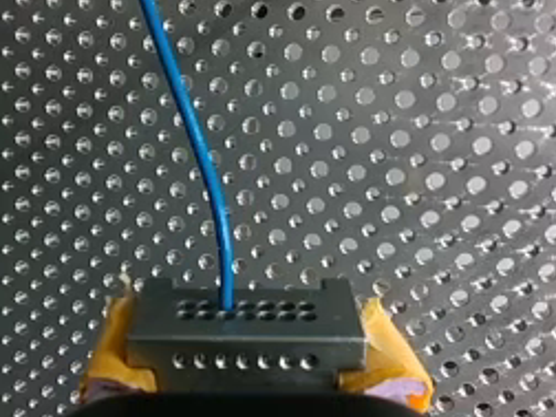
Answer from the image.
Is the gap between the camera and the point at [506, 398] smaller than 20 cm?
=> no
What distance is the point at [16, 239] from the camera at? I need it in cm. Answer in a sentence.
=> The depth of the point at [16, 239] is 40.5 cm.
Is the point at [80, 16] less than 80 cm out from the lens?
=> yes
